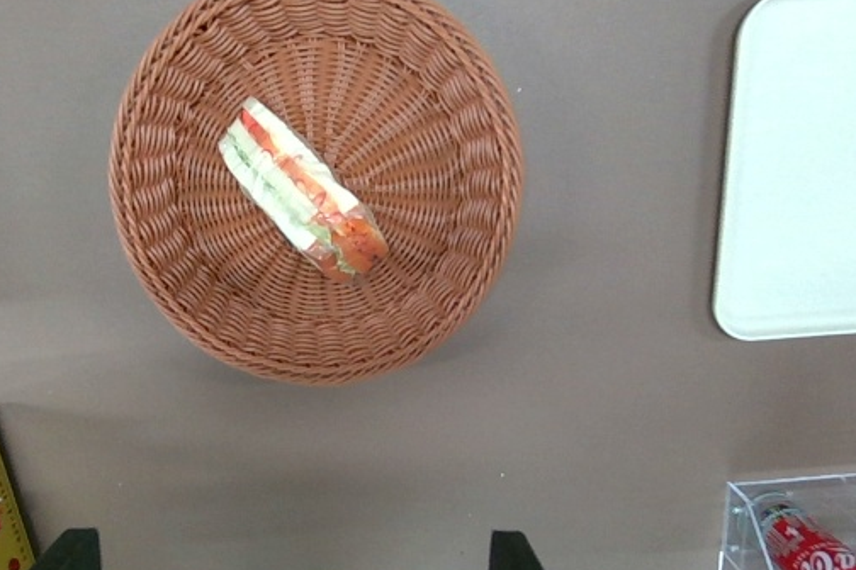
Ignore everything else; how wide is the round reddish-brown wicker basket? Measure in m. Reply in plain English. roughly 0.287 metres
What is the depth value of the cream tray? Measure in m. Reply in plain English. It's about 0.505 metres away.
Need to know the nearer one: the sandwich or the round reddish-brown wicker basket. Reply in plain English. The sandwich is the nearer one.
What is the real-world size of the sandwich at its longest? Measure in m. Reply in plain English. It measures roughly 0.141 metres.
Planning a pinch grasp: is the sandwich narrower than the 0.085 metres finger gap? Yes
